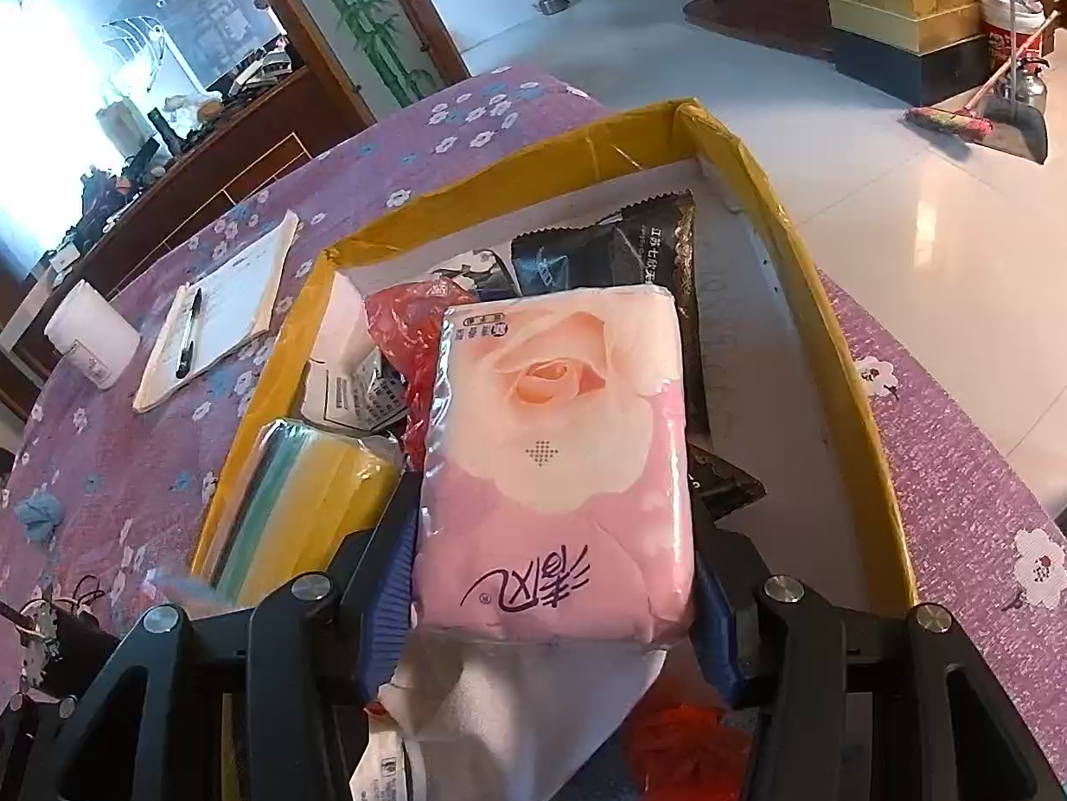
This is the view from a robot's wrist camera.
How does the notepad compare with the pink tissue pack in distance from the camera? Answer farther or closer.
Farther
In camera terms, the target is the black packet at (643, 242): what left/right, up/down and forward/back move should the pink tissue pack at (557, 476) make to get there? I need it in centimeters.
Right 3.0 cm, up 5.8 cm, forward 6.8 cm
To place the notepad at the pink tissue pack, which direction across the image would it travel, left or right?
Right
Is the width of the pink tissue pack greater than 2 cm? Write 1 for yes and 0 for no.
1
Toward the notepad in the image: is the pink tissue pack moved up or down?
Up
